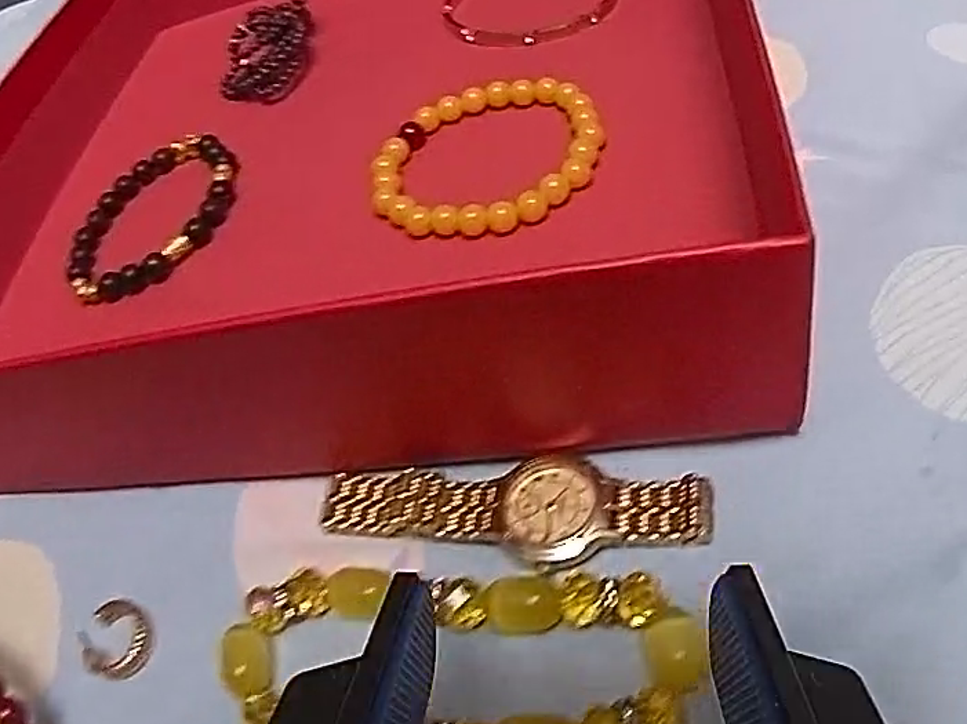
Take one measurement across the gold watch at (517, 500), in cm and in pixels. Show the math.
Physical span ~ 1.7 cm
Edges: (517, 466), (517, 557)
Span in pixels = 557 - 466 = 91 px
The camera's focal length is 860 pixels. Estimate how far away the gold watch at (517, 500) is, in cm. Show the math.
Distance = focal length * physical span / span in pixels = 860 * 1.7 / 91 = 16.1 cm
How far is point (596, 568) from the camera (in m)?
0.150
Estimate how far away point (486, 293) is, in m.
0.129
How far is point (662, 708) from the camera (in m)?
0.132
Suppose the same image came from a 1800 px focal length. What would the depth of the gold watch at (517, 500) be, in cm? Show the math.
Distance = focal length * physical span / span in pixels = 1800 * 1.7 / 91 = 33.6 cm
